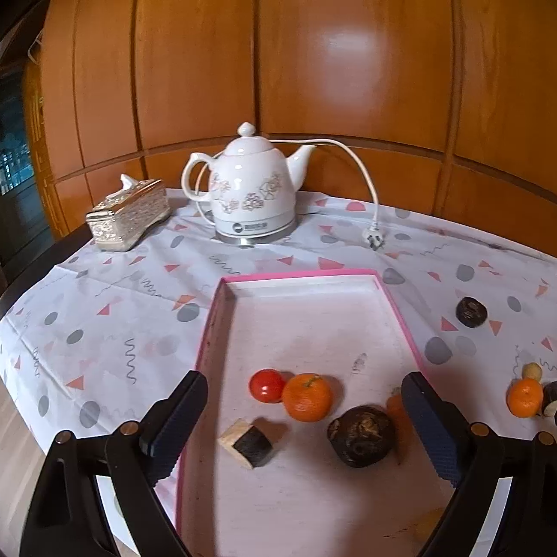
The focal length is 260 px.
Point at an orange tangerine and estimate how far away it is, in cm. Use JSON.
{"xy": [306, 397], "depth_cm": 17.7}
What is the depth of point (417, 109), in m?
0.35
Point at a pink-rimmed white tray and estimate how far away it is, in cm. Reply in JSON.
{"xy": [384, 291], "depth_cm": 28.0}
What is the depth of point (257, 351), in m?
0.25
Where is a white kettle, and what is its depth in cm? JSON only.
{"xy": [253, 190], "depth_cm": 36.6}
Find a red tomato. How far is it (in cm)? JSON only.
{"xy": [267, 384], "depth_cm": 19.8}
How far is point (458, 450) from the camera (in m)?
0.06
